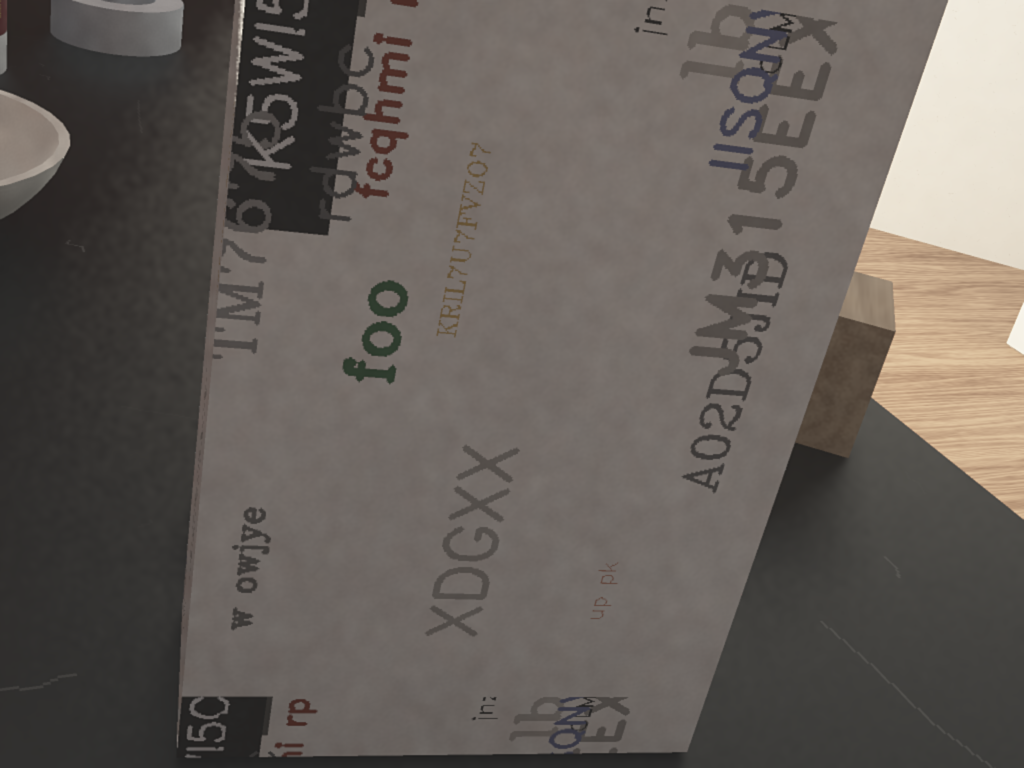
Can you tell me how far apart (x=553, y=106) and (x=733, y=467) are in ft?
0.214

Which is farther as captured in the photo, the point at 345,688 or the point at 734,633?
the point at 734,633

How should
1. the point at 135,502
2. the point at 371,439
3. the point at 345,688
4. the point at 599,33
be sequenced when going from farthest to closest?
the point at 135,502 > the point at 345,688 > the point at 371,439 > the point at 599,33

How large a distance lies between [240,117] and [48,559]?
0.120 metres

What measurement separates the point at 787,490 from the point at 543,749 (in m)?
0.123

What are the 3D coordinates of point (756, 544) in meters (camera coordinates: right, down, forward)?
(0.039, 0.026, 0.197)

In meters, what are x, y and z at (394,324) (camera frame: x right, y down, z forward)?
(-0.016, -0.008, 0.165)

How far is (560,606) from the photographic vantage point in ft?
0.641

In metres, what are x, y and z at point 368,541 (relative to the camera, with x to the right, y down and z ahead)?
(-0.021, 0.023, 0.182)

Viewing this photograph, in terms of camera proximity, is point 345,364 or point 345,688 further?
point 345,688

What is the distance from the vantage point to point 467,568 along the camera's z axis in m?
0.188

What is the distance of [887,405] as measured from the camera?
1999mm

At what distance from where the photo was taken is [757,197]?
166 millimetres

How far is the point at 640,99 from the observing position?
15.6cm

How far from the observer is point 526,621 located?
195 mm

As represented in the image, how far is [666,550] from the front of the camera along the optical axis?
194mm

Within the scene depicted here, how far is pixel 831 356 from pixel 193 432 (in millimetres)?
162

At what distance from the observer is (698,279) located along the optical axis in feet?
0.561

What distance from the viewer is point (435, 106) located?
0.151 meters

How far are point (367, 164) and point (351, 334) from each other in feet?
0.078

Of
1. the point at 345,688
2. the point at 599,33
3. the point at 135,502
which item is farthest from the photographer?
the point at 135,502

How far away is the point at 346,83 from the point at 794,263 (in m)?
0.067
